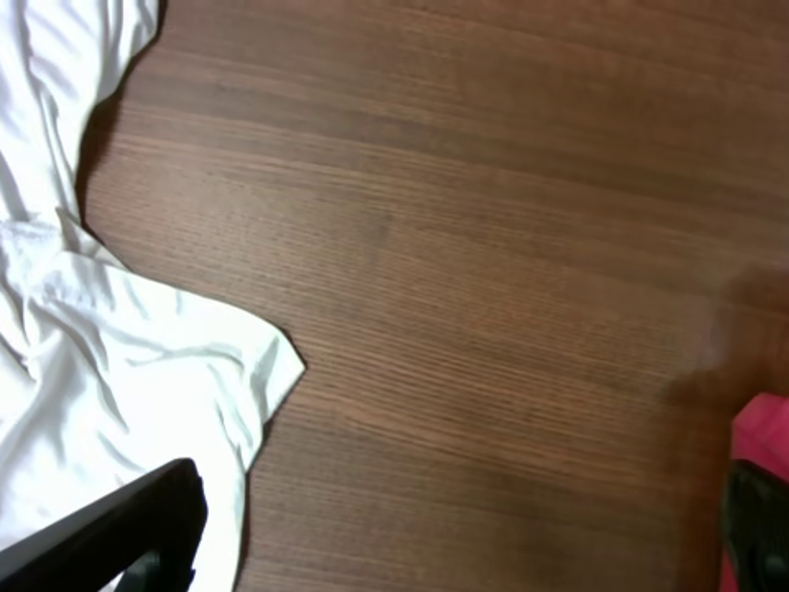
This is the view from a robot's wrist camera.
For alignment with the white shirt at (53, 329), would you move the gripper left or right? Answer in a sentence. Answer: With the gripper as reference, the white shirt at (53, 329) sits to the left.
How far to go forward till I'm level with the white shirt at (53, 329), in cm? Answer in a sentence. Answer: Depth-wise, along the approach, the white shirt at (53, 329) lies in front of the fingers by 12.0 cm.
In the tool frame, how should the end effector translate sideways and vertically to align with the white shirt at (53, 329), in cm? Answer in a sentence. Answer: Move the gripper 17.1 cm to the left and 3.7 cm down.
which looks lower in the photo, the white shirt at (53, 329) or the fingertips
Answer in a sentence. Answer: The fingertips are lower in the photo.
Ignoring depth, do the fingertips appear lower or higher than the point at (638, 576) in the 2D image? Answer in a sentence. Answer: In the 2D image, the fingertips appear higher than the point at (638, 576).
